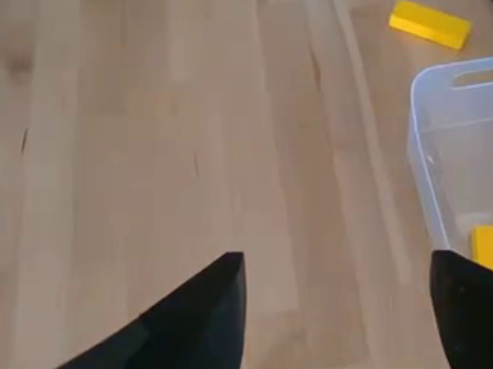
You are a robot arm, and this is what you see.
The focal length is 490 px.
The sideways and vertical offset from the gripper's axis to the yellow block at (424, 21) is 4.5 inches to the right and 1.8 inches up.
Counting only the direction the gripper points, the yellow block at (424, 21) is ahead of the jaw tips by 16.1 inches.
